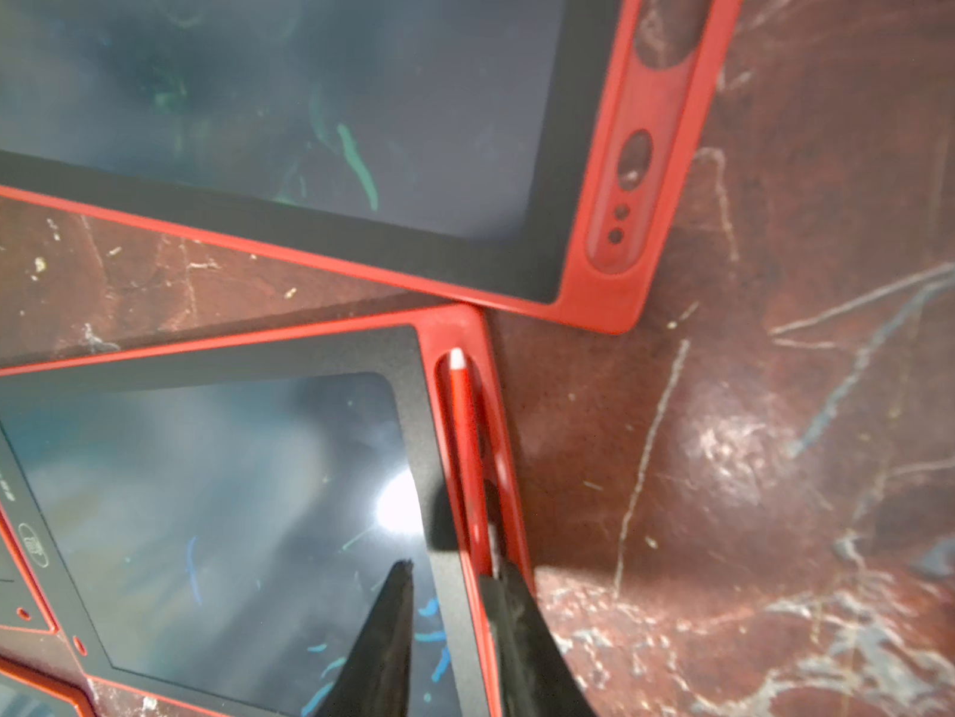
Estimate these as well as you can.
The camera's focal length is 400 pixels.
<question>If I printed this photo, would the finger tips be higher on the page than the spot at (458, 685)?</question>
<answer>Yes.</answer>
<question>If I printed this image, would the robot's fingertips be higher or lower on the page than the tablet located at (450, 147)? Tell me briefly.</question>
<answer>In the image, the robot's fingertips appear lower than the tablet located at (450, 147).</answer>
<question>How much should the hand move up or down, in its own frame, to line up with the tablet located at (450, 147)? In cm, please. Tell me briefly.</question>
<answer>Move the gripper 8.6 cm up.</answer>
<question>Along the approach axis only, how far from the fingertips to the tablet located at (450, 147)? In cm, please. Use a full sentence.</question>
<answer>The approach depth from the fingertips to the tablet located at (450, 147) is about 2.3 cm.</answer>
